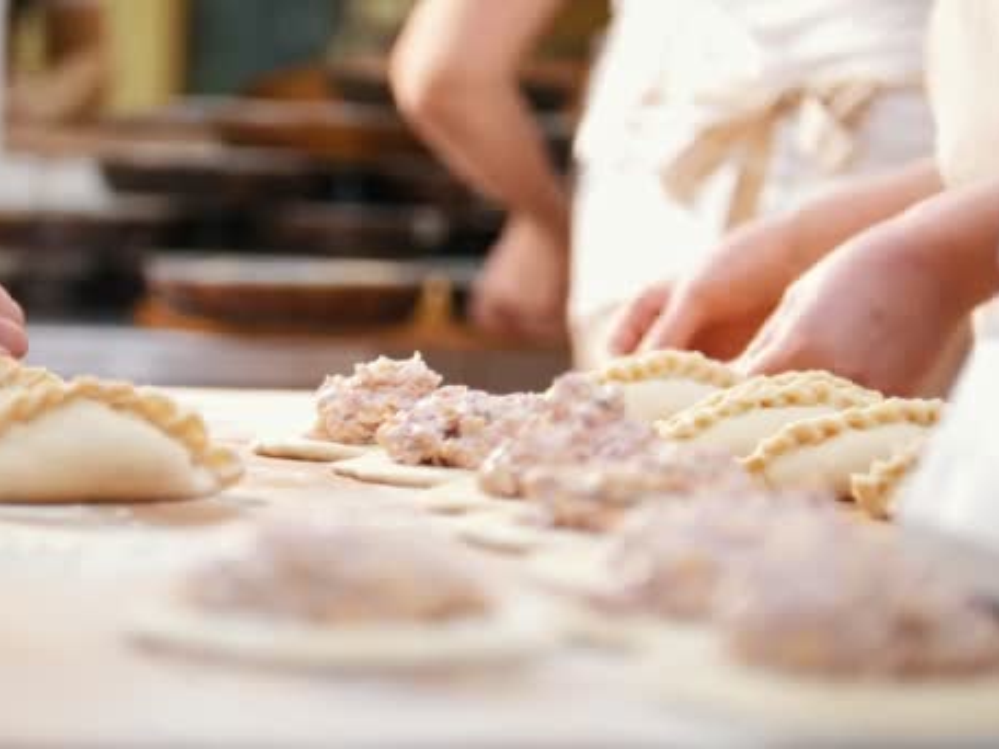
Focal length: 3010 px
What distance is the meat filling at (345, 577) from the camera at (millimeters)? 888 millimeters
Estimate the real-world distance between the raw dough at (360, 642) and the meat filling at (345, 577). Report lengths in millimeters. 25 millimeters
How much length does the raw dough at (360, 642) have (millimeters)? 120 millimeters
